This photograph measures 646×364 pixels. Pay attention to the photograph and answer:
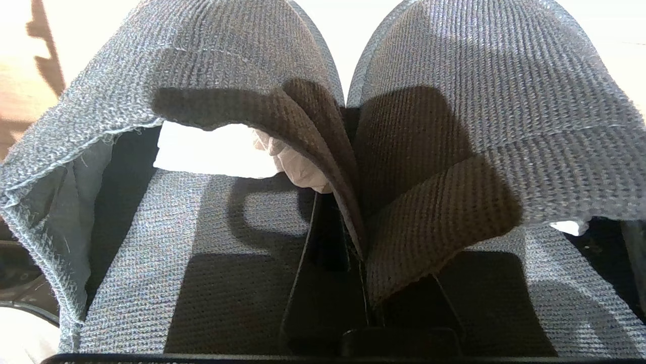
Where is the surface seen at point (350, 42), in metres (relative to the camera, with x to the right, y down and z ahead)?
(0.030, -0.162, 0.381)

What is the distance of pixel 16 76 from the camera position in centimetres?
40.1

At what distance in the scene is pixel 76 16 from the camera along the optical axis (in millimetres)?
375

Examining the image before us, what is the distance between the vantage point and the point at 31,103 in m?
0.413

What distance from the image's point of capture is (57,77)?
401mm

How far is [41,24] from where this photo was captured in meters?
0.379

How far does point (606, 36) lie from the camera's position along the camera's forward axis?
37.6 cm

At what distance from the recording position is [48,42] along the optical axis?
0.386m

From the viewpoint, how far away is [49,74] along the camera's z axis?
1.312 feet

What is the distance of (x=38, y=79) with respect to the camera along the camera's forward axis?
1.320 ft
